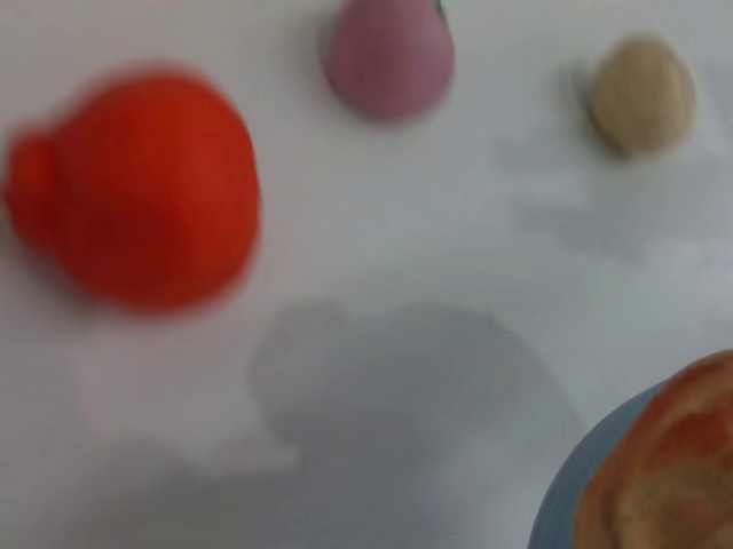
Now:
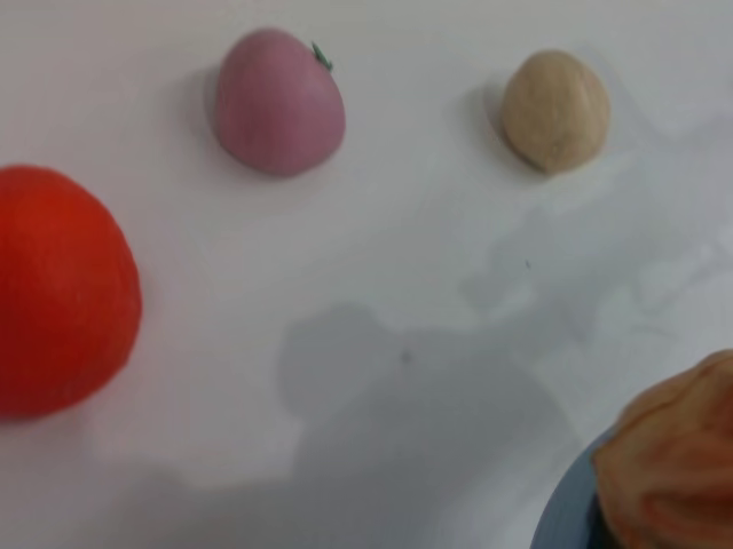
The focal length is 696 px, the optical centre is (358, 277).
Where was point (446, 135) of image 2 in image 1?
[535, 105]
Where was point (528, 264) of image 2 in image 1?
[603, 236]
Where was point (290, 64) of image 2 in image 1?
[414, 10]
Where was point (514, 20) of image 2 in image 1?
[605, 7]
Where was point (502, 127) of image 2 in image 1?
[587, 105]
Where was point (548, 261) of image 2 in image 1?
[622, 236]
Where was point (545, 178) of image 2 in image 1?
[625, 159]
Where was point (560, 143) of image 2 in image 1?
[647, 124]
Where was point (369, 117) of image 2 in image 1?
[466, 78]
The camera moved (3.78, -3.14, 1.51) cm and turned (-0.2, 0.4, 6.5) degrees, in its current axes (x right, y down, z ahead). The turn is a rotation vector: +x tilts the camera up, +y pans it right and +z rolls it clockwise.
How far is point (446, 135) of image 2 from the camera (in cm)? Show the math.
Same point in image 1: (535, 105)
Lens distortion: small
Corrected for the turn = (535, 105) rotated by (0.2, -0.4, -6.5) degrees = (509, 84)
Disparity in x = 509 - 446 = 63 px
Pixels from centre = 509 - 358 = 151 px
Depth = (focal length * move right - pixels from centre * move ahead) / disparity = (696 * 3.78 - 151 * 1.51) / 63 = (2630.88 - 228.01) / 63 = 2402.87 / 63 = 38.1 cm
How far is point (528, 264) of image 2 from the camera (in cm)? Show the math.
Same point in image 1: (603, 236)
Lens distortion: small
Corrected for the turn = (603, 236) rotated by (0.2, -0.4, -6.5) degrees = (591, 207)
Disparity in x = 591 - 528 = 63 px
Pixels from centre = 591 - 358 = 233 px
Depth = (focal length * move right - pixels from centre * move ahead) / disparity = (696 * 3.78 - 233 * 1.51) / 63 = (2630.88 - 351.83) / 63 = 2279.05 / 63 = 36.2 cm
